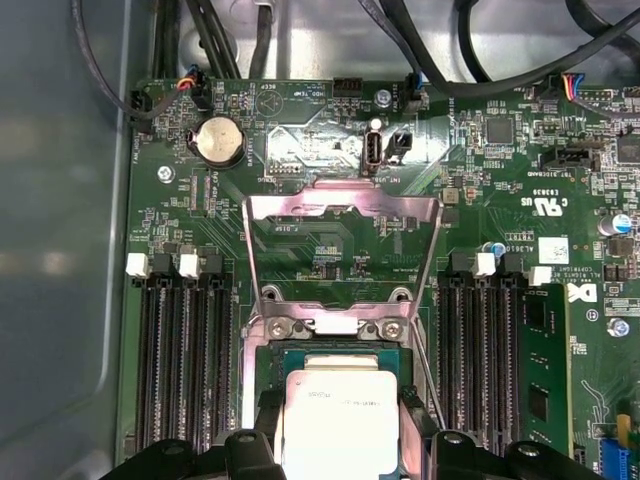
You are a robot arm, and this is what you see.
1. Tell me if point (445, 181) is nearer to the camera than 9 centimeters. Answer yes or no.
no
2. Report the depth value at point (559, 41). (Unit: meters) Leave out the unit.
0.192
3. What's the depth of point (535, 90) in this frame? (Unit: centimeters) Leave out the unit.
17.6
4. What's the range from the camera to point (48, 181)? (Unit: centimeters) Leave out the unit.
12.5
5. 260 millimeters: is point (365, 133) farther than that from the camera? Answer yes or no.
no
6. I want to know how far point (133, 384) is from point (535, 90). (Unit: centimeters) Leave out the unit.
21.6
